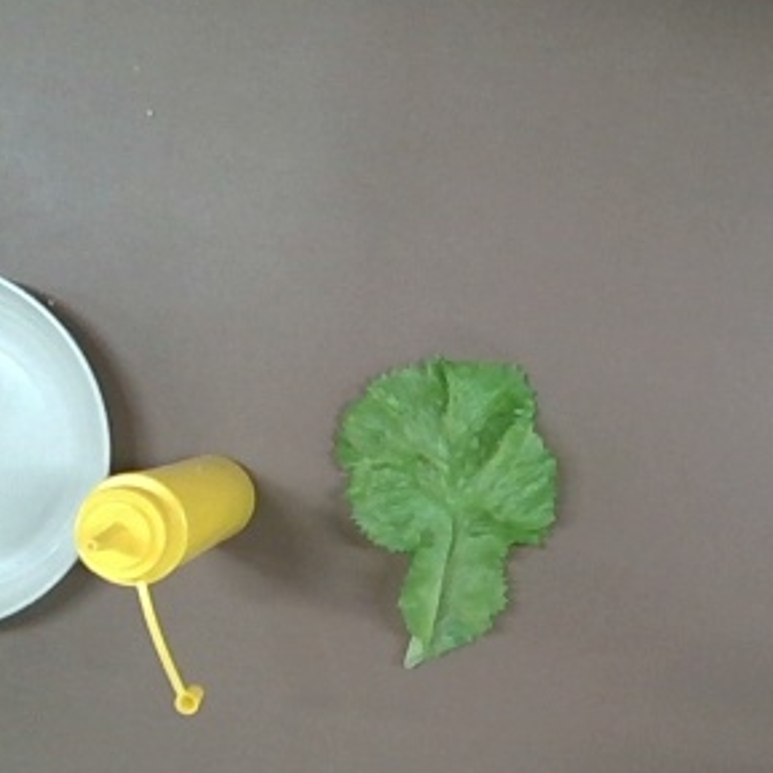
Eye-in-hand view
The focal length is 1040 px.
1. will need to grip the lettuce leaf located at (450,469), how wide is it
10.8cm
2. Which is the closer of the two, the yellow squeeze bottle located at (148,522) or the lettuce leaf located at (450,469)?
The yellow squeeze bottle
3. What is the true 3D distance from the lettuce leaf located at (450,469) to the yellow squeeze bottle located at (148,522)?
17.9cm
